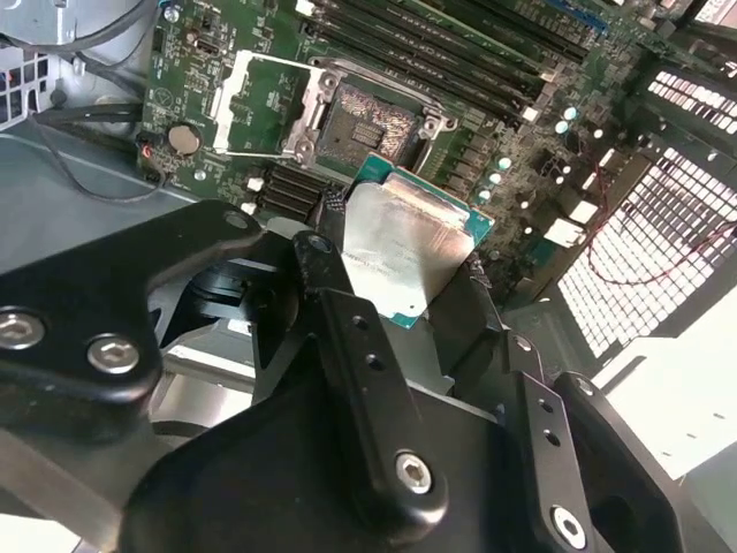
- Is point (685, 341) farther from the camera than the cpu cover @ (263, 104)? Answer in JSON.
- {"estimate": false}
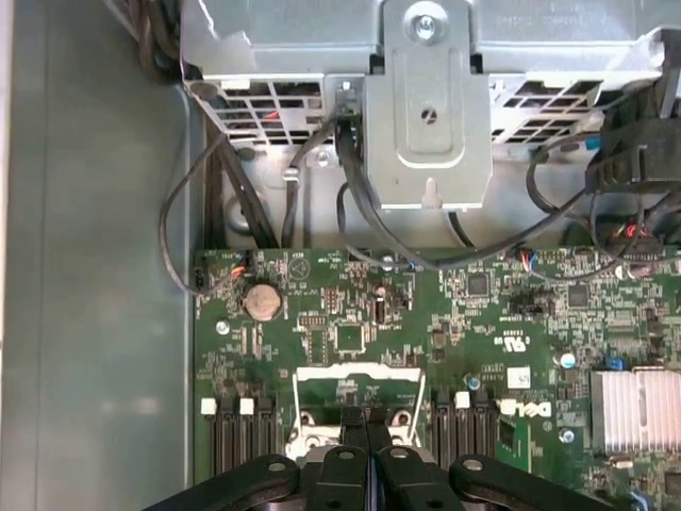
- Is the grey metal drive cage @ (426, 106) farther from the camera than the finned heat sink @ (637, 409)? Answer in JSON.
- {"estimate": false}
